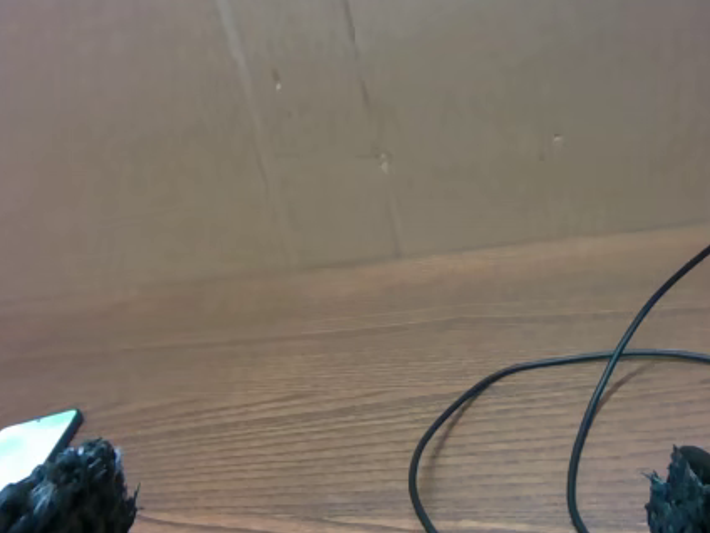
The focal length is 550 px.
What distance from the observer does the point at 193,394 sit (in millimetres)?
498

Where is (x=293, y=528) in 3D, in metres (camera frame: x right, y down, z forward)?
(-0.036, 0.158, 0.329)

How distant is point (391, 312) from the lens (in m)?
0.539

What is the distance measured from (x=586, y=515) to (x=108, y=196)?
67.7 cm

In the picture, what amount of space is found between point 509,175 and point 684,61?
0.194 meters

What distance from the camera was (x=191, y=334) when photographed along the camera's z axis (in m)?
0.611

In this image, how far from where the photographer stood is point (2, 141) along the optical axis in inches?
29.38

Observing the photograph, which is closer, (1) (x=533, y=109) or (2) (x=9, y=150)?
(1) (x=533, y=109)

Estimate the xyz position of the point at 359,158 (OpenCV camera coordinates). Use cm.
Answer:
(0.6, -12.3, 62.2)

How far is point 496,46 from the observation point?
1.743ft

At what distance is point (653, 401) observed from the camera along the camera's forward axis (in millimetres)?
340

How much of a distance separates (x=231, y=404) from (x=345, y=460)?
0.136 metres

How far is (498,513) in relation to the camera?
0.979 feet

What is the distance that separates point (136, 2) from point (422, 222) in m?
0.396

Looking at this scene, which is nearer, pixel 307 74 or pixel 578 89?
pixel 578 89

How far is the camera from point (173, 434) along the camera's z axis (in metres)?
0.450

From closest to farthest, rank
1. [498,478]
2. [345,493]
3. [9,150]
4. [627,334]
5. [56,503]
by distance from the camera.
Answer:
[56,503]
[498,478]
[345,493]
[627,334]
[9,150]

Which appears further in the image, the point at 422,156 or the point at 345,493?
the point at 422,156

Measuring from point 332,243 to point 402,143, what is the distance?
0.155 meters

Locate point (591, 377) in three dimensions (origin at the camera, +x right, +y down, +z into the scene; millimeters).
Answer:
(171, 80, 376)

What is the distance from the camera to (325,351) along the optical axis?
0.505 m

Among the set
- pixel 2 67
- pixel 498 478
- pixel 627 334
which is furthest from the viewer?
pixel 2 67

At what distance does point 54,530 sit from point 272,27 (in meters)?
0.589
